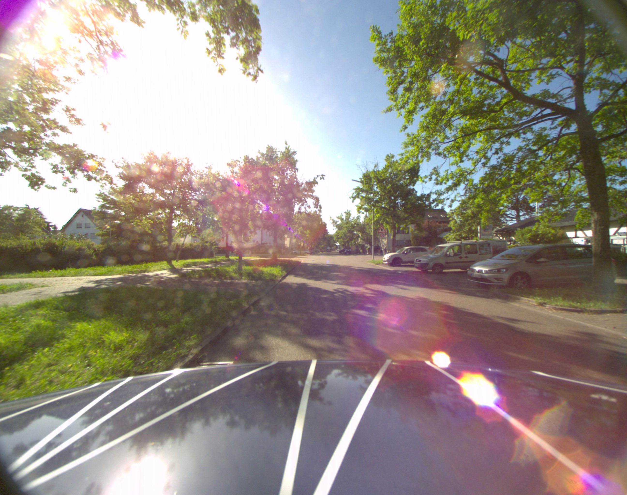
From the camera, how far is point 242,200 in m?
12.0

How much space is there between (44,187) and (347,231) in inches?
1827

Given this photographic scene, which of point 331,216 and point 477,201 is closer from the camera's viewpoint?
point 477,201

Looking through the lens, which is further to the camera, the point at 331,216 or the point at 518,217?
the point at 331,216

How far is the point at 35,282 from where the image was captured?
10204 millimetres

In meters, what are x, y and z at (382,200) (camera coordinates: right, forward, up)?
(6.48, 21.10, 4.75)

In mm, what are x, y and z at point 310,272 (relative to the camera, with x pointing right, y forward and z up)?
(-292, 15091, -1512)

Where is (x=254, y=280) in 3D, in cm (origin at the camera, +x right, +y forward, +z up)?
(-293, 1068, -151)

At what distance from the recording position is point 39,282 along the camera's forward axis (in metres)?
10.3

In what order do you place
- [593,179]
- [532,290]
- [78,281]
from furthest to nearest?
[78,281]
[532,290]
[593,179]

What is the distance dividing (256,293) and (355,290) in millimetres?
3737

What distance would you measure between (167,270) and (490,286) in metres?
17.0

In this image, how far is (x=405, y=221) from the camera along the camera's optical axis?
64.7 ft

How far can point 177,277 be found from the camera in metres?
11.5

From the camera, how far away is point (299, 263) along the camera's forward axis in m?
22.2

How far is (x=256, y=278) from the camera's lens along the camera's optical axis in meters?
11.0

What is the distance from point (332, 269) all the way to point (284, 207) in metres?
8.26

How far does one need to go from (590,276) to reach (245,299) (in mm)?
11370

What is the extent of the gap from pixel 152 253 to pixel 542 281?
102ft

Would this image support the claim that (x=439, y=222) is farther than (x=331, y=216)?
No

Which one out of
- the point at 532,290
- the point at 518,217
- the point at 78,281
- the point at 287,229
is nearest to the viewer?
the point at 532,290

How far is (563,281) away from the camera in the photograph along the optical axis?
728cm

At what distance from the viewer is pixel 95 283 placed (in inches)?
377
